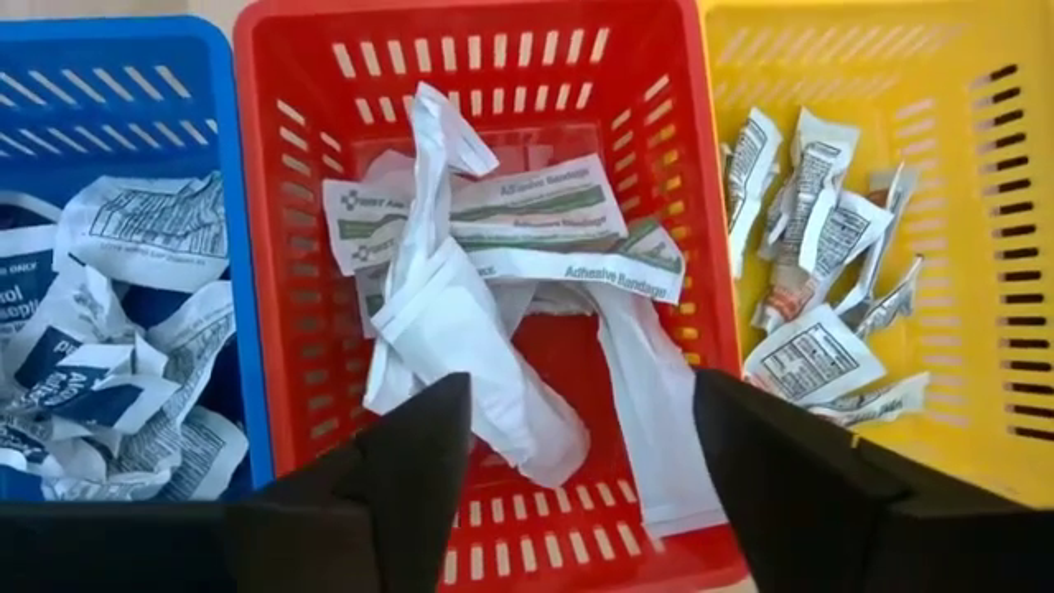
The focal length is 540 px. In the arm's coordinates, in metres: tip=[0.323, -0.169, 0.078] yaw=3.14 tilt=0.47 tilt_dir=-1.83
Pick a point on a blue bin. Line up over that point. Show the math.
Blue bin: at (119, 104)
Going straight down, the gripper lands at: (542, 379)
Gap right in the image: about -0.116 m
Gap up in the image: about 0.074 m
Image right, in the arm's axes = (cos(yaw), sin(yaw)) = (cos(3.14), sin(3.14)) = (-1.000, 0.002)
Image up, in the arm's axes = (-sin(yaw), cos(yaw)) = (-0.002, -1.000)
Move = gap right * image right + gap up * image up = -0.116 * (-1.000, 0.002) + 0.074 * (-0.002, -1.000) = (0.116, -0.074) m
Target = tip + move = (0.323, -0.169) + (0.116, -0.074) = (0.439, -0.243) m
Length of the move = sqrt(0.116^2 + (-0.074)^2) = 0.138 m
Lined up before the move (within 0.02 m)? 0.138 >= 0.02, so no
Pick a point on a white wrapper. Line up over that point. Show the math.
White wrapper: at (811, 363)
Going straight down, the gripper lands at: (542, 379)
Gap right in the image: about 0.095 m
Gap up in the image: about 0.004 m
Image right, in the arm's axes = (cos(yaw), sin(yaw)) = (cos(3.14), sin(3.14)) = (-1.000, 0.002)
Image up, in the arm's axes = (-sin(yaw), cos(yaw)) = (-0.002, -1.000)
Move = gap right * image right + gap up * image up = 0.095 * (-1.000, 0.002) + 0.004 * (-0.002, -1.000) = (-0.095, -0.004) m
Target = tip + move = (0.323, -0.169) + (-0.095, -0.004) = (0.228, -0.173) m
Length of the move = sqrt((-0.095)^2 + (-0.004)^2) = 0.095 m
Lined up before the move (within 0.02 m)? 0.095 >= 0.02, so no
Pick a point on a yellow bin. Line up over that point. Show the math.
Yellow bin: at (919, 71)
Going straight down, the gripper lands at: (542, 379)
Gap right in the image: about 0.126 m
Gap up in the image: about 0.100 m
Image right, in the arm's axes = (cos(yaw), sin(yaw)) = (cos(3.14), sin(3.14)) = (-1.000, 0.002)
Image up, in the arm's axes = (-sin(yaw), cos(yaw)) = (-0.002, -1.000)
Move = gap right * image right + gap up * image up = 0.126 * (-1.000, 0.002) + 0.100 * (-0.002, -1.000) = (-0.126, -0.100) m
Target = tip + move = (0.323, -0.169) + (-0.126, -0.100) = (0.197, -0.269) m
Length of the move = sqrt((-0.126)^2 + (-0.100)^2) = 0.161 m
Lined up before the move (within 0.02 m)? 0.161 >= 0.02, so no
